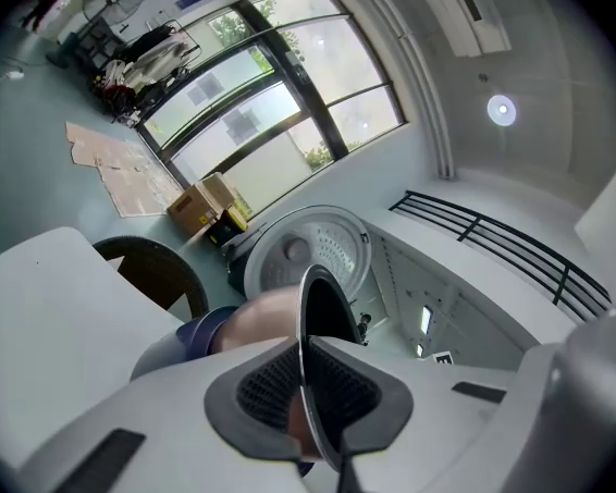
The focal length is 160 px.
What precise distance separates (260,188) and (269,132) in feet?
3.13

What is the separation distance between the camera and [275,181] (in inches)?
107.27

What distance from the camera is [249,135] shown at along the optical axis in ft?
7.71

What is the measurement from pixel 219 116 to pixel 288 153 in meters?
1.30

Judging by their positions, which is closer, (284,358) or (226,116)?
(284,358)

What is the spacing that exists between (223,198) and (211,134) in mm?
1223

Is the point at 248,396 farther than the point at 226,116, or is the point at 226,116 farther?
the point at 226,116

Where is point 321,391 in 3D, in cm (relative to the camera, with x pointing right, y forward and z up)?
(0.9, 7.9, -8.9)

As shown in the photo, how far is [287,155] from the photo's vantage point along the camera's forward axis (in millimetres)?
2607

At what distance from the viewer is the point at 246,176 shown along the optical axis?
2582 mm

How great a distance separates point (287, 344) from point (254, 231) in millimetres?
2667

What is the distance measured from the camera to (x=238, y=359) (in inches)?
2.57

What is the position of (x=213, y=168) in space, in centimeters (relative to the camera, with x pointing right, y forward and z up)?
(-154.5, 239.8, 133.3)

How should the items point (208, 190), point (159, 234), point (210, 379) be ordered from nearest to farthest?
point (210, 379) → point (159, 234) → point (208, 190)

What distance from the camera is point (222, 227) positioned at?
230.3 cm

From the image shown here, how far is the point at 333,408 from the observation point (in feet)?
0.23

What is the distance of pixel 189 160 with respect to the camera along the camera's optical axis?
223.3cm

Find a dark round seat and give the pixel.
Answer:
(152, 269)
